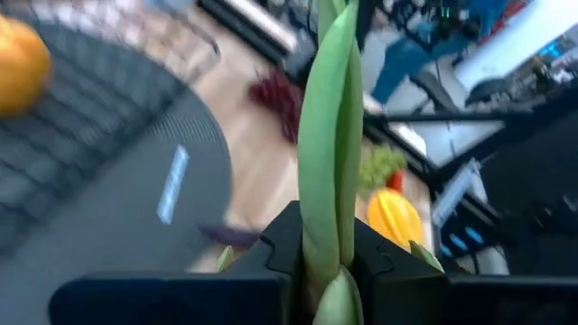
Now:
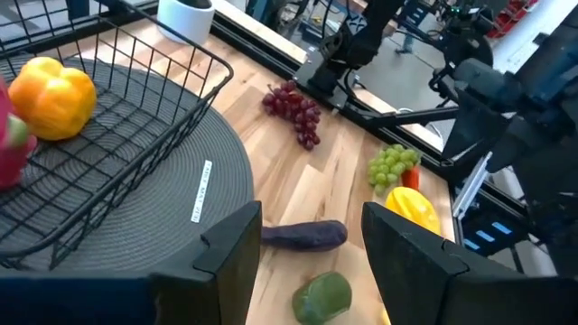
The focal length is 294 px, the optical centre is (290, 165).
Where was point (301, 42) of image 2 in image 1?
[289, 25]
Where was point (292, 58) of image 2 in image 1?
[280, 41]
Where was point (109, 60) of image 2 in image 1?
[74, 25]
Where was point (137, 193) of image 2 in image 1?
[96, 185]
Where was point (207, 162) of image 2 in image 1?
[182, 152]
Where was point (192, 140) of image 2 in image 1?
[167, 127]
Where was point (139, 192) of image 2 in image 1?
[98, 184]
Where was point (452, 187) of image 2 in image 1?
[432, 191]
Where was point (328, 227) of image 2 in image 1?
hidden
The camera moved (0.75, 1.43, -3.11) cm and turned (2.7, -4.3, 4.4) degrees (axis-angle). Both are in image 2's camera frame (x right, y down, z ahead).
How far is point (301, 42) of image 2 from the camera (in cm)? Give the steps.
In image 1: (289, 25)
Lens distortion: small
With the camera's turn undone = (289, 25) rotated by (-2.7, 4.3, -4.4) degrees = (301, 41)
Parallax in y = 41 - 42 = -1 px, too small to triangulate
Estimated depth: about 224.8 cm
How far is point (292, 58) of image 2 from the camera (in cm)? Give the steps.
In image 1: (280, 41)
Lens distortion: small
With the camera's turn undone = (280, 41) rotated by (-2.7, 4.3, -4.4) degrees = (293, 57)
Parallax in x = 293 - 292 = 1 px, too small to triangulate
Estimated depth: about 66.6 cm
